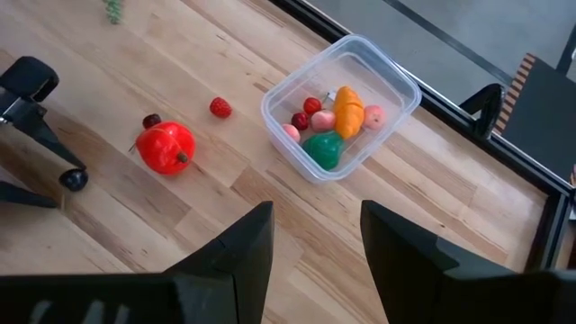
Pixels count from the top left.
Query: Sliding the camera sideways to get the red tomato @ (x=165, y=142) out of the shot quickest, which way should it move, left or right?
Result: right
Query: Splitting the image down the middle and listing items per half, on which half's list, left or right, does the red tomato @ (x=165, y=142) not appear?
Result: right
